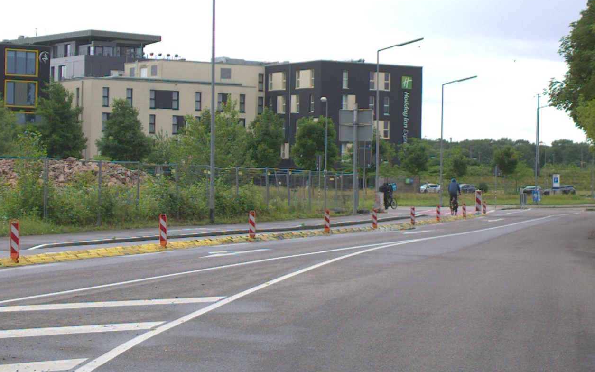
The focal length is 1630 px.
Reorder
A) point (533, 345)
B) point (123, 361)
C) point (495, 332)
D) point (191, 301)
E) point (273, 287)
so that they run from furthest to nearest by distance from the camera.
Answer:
point (273, 287) > point (191, 301) > point (495, 332) > point (533, 345) > point (123, 361)

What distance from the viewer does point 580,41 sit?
5172cm

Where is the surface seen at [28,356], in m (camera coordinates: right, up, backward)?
(-2.19, -1.38, -13.18)

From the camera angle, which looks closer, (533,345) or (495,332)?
(533,345)

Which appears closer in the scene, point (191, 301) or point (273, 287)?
point (191, 301)

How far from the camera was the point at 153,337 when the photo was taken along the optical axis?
14900mm

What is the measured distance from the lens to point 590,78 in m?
53.2

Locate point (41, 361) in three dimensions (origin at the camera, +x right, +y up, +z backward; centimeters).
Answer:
(-200, -136, -1262)

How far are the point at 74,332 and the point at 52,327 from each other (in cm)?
38

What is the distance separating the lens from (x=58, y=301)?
60.5 feet

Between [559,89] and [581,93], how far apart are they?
189cm

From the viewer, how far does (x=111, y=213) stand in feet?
153

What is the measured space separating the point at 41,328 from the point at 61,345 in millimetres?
1310

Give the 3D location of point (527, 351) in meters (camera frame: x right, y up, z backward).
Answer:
(2.12, -1.51, -15.04)

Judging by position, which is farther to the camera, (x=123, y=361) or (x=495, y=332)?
(x=495, y=332)

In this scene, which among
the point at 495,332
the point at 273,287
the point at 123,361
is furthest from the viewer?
the point at 273,287

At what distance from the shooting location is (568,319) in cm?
1865

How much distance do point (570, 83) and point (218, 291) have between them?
3402cm

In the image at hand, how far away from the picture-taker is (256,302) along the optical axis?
62.6 ft

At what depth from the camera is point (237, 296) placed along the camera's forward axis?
20.1 metres

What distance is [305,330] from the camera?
16328 millimetres

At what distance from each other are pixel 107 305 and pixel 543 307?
5.61 metres

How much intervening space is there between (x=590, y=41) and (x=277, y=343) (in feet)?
126
